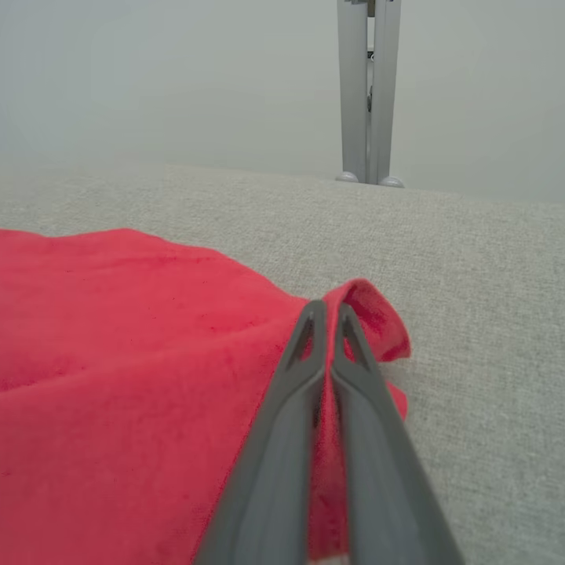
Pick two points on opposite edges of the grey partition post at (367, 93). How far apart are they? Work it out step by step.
Physical size ≈ 7.3 cm
Endpoints: (340, 93), (394, 93)
Apparent size = 394 − 340 = 54 px
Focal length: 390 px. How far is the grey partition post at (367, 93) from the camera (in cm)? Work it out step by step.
Distance = focal length × physical size / apparent size = 390 × 7.3 / 54 = 52.7 cm
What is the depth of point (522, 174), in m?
0.529
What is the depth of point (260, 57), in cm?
54.8
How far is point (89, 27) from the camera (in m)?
0.600
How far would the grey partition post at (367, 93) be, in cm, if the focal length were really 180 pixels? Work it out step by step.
Distance = focal length × physical size / apparent size = 180 × 7.3 / 54 = 24.3 cm
